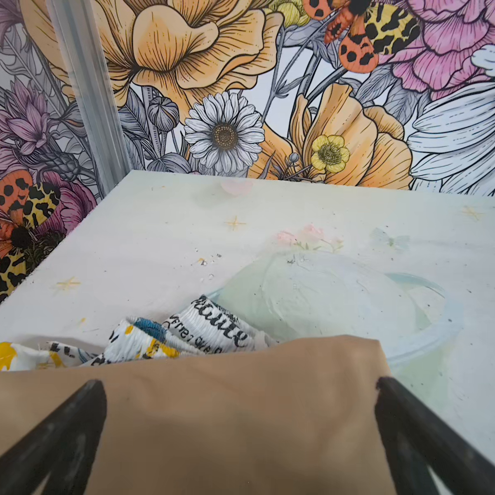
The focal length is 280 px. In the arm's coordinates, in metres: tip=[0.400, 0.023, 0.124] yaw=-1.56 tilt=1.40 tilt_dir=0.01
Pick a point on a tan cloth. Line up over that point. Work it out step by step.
Tan cloth: pixel (261, 421)
Where the gripper would land: (239, 456)
Gap right in the image ≈ 0.010 m
Gap up in the image ≈ 0.012 m
Image right, in the arm's axes = (cos(yaw), sin(yaw)) = (cos(-1.56), sin(-1.56)) = (0.011, -1.000)
Image up, in the arm's axes = (-sin(yaw), cos(yaw)) = (1.000, 0.011)
Move = gap right · image right + gap up · image up = 0.010 · (0.011, -1.000) + 0.012 · (1.000, 0.011) = (0.012, -0.010) m
New position = tip + move = (0.400, 0.023) + (0.012, -0.010) = (0.412, 0.013) m
Length of the move = √(0.012² + (-0.010)²) = 0.016 m
Already lined up (within 0.02 m)? 0.016 < 0.02, so yes
